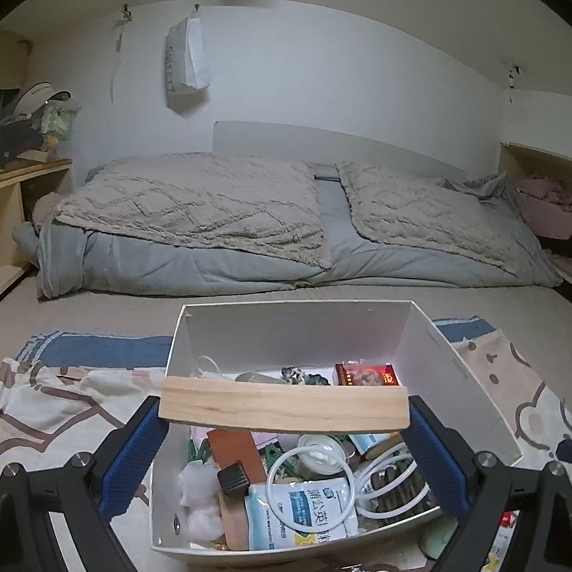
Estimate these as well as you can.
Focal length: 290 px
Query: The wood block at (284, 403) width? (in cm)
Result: 2 centimeters.
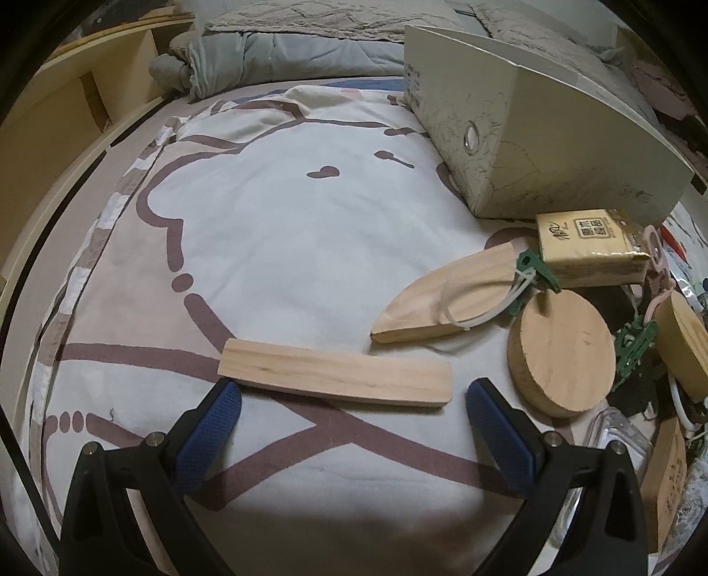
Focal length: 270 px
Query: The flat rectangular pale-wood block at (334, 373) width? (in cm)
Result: 2 centimeters.
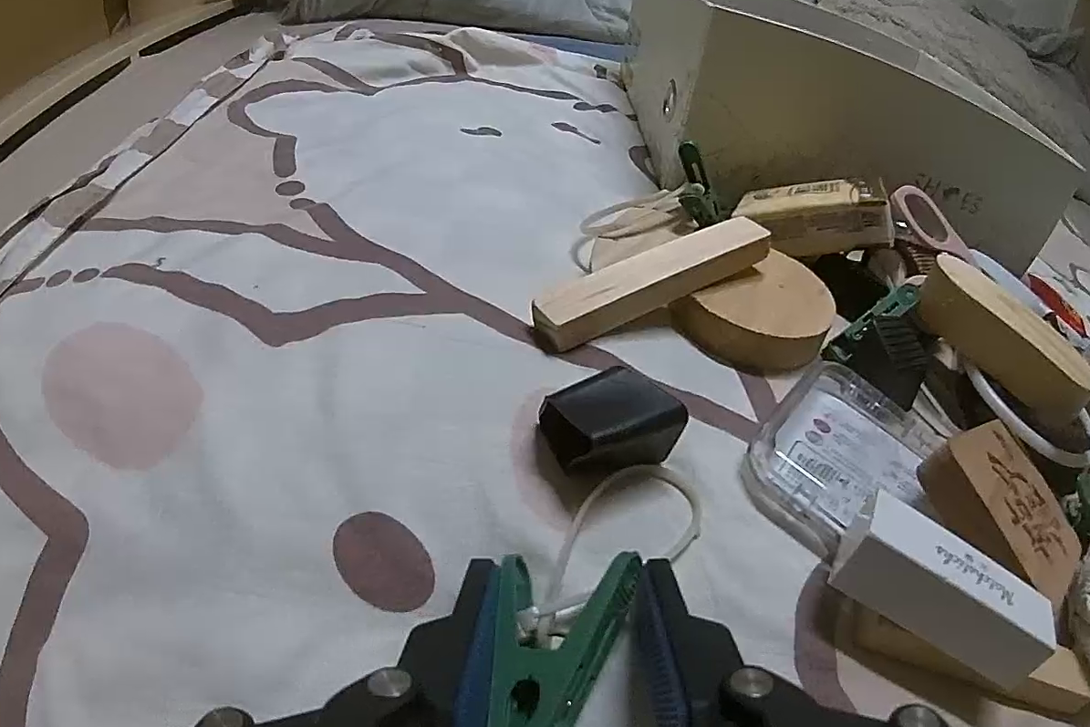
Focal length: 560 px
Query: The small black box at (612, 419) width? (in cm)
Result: 3 centimeters.
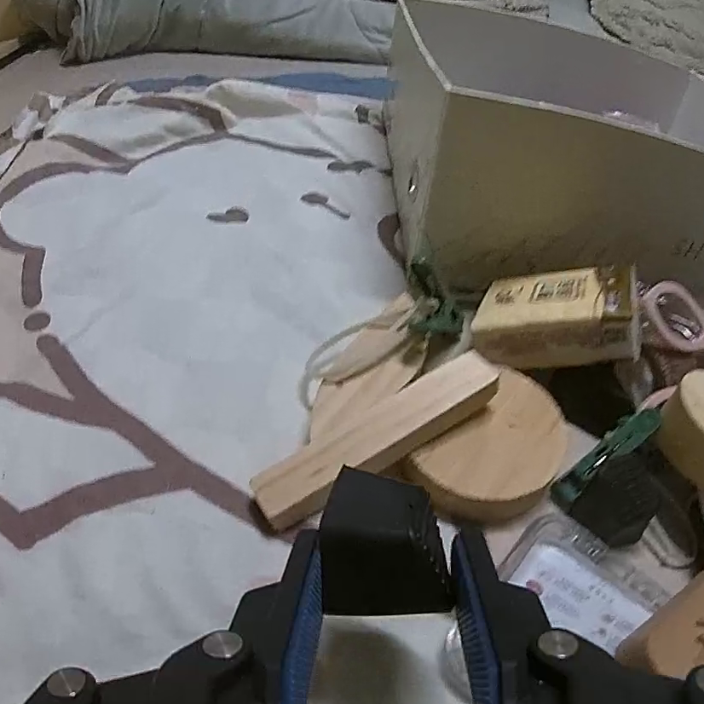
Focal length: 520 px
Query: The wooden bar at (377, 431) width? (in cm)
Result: 2 centimeters.
